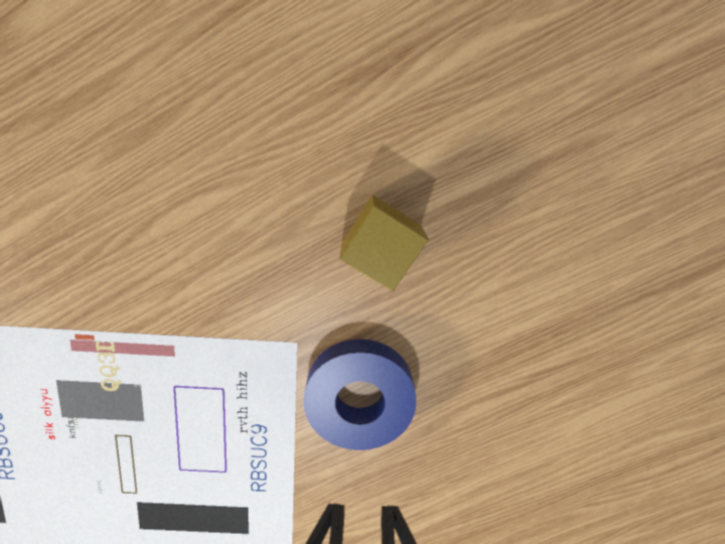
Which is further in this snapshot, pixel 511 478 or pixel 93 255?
pixel 511 478

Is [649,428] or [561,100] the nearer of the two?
[561,100]

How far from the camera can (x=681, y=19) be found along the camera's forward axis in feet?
0.811

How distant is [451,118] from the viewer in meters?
0.262

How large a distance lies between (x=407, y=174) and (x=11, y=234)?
237mm

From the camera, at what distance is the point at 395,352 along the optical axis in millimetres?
305

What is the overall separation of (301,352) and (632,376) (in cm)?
22.0

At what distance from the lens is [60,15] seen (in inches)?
9.65

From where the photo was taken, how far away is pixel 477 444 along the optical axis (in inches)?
13.05

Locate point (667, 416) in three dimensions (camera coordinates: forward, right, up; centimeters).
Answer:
(32.5, 20.9, -9.9)

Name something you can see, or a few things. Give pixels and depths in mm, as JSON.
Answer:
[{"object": "block", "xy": [383, 243], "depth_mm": 249}]

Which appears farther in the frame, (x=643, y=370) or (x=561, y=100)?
(x=643, y=370)

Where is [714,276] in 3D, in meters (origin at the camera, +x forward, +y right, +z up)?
(0.293, 0.218, -0.003)

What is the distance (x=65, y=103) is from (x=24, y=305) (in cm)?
12.9

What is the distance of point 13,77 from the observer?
25.4cm

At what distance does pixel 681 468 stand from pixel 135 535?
40.3 cm

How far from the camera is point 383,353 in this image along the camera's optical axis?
293mm

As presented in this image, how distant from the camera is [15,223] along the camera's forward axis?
279 millimetres
